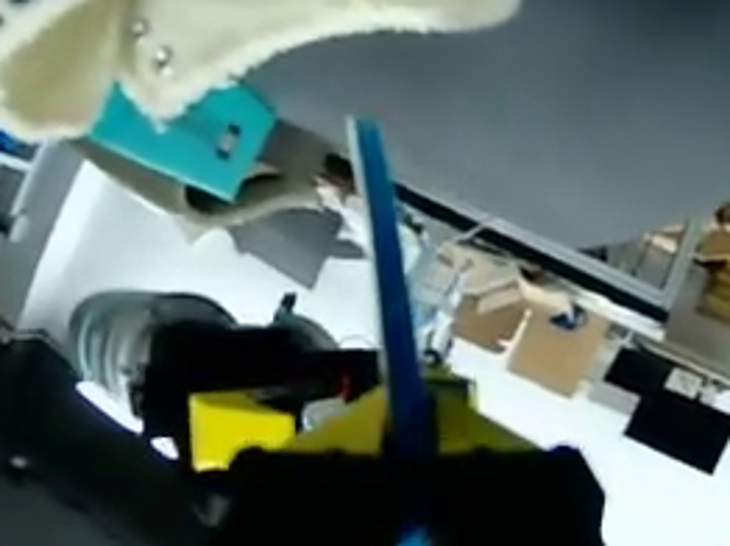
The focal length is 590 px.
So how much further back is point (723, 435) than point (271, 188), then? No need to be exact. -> Depth difference is 0.4 m.
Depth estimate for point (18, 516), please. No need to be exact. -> Maybe 3.2 m.
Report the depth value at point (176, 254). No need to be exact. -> It's roughly 3.7 m from the lens.
